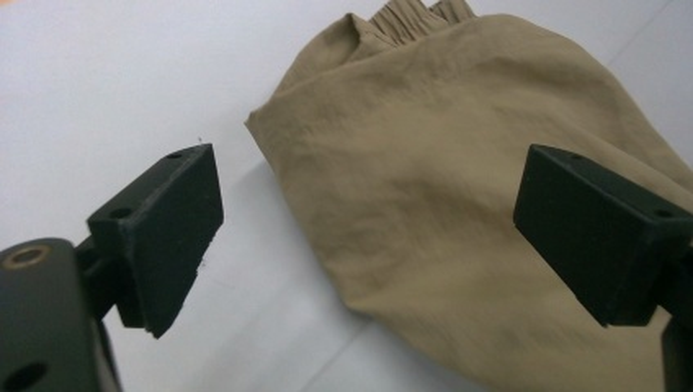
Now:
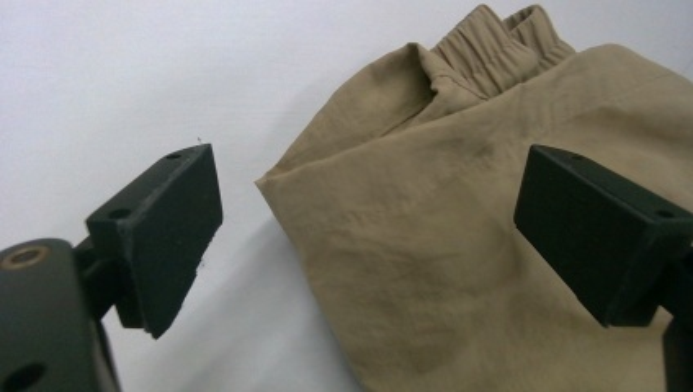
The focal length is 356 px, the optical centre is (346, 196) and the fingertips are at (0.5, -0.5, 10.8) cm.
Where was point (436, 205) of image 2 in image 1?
[366, 121]
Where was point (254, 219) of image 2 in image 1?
[246, 163]
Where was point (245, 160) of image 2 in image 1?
[240, 120]
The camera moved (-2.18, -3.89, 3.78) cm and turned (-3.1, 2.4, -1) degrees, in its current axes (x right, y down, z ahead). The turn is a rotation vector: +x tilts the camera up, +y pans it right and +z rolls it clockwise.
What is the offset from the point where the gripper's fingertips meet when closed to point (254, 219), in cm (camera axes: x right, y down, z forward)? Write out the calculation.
In image 1: (246, 163)
Lens distortion: small
With the camera's turn undone = (246, 163) rotated by (3.1, -2.4, 1) degrees = (230, 141)
Disparity in y = 141 − 219 = -78 px
Pixels from centre = 141 − 196 = -55 px
Depth = (focal length × move down − pixels from centre × move ahead) / disparity = (356 × (-3.89) − (-55) × 3.78) / (-78) = (-1384.84 − (-207.9)) / (-78) = -1176.94 / (-78) = 15.1 cm
Right of the camera = (x − centre x) × depth / focal length = (254 − 346) × 15.1 / 356 = -3.9 cm
Down from the camera = (y − centre y) × depth / focal length = (219 − 196) × 15.1 / 356 = 1.0 cm
Offset = (right, down, depth) − fingertips = (-3.9, 1.0, 15.1) − (0.5, -0.5, 10.8) = (-4.4, 1.5, 4.3) cm
Between the fingers? no
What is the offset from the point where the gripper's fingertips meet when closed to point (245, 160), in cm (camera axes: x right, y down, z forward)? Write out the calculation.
In image 1: (240, 120)
Lens distortion: small
With the camera's turn undone = (240, 120) rotated by (3.1, -2.4, 1) degrees = (224, 96)
Disparity in y = 96 − 160 = -64 px
Pixels from centre = 96 − 196 = -100 px
Depth = (focal length × move down − pixels from centre × move ahead) / disparity = (356 × (-3.89) − (-100) × 3.78) / (-64) = (-1384.84 − (-378)) / (-64) = -1006.84 / (-64) = 15.7 cm
Right of the camera = (x − centre x) × depth / focal length = (245 − 346) × 15.7 / 356 = -4.5 cm
Down from the camera = (y − centre y) × depth / focal length = (160 − 196) × 15.7 / 356 = -1.6 cm
Offset = (right, down, depth) − fingertips = (-4.5, -1.6, 15.7) − (0.5, -0.5, 10.8) = (-5.0, -1.1, 4.9) cm
Between the fingers? no
